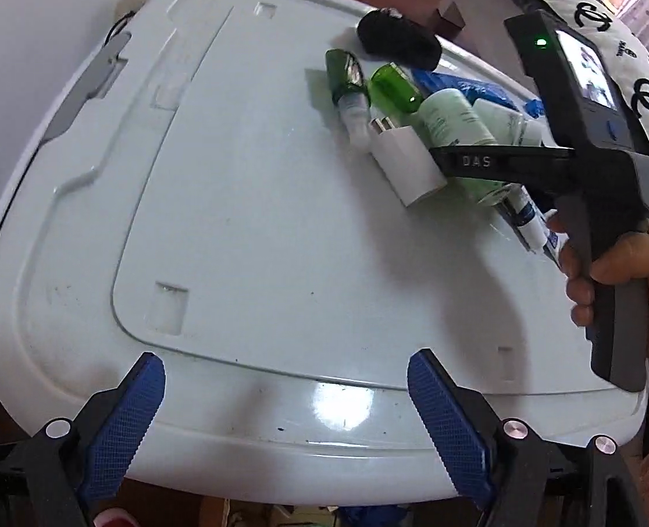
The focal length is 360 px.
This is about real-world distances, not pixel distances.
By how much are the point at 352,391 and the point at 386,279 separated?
67mm

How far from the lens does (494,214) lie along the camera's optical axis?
0.836ft

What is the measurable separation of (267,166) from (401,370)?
0.140 meters

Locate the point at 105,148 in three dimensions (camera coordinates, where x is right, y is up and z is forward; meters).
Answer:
(-0.128, 0.069, 0.174)

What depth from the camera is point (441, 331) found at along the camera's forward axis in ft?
0.669

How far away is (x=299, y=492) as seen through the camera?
147 millimetres

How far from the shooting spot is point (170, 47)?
0.708 ft

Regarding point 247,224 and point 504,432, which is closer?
point 504,432

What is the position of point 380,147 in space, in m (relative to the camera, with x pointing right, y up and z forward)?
(0.038, 0.077, 0.226)

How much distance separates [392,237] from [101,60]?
244mm

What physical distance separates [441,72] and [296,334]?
303 mm

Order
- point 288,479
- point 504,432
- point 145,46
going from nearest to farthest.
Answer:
point 504,432 < point 288,479 < point 145,46

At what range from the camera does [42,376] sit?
124 mm

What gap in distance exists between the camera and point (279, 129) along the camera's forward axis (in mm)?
217

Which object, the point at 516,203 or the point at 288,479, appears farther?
the point at 516,203

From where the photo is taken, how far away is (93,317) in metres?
0.144

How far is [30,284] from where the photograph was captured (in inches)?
5.35

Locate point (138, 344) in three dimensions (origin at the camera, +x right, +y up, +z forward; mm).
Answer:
(-86, -39, 148)

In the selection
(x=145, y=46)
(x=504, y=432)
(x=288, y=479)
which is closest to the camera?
(x=504, y=432)

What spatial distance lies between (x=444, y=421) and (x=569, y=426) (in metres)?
0.230

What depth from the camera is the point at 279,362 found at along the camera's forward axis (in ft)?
0.551

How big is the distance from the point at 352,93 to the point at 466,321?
0.566 ft
